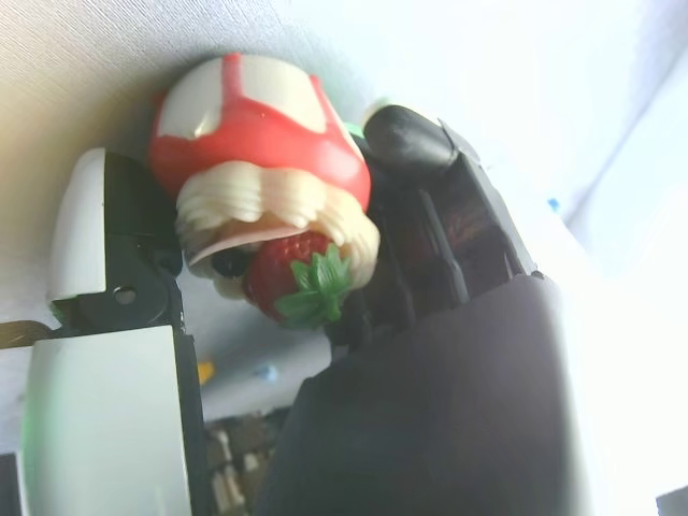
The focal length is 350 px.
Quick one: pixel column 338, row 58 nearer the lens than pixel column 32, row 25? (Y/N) N
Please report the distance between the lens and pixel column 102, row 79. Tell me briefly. The depth is 89 mm.
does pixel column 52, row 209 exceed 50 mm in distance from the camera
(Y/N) Y
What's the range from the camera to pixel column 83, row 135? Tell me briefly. Approximately 99 mm.
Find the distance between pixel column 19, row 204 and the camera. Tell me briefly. Roughly 109 mm from the viewpoint.
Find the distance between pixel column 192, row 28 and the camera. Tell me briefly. I'd estimate 88 mm.
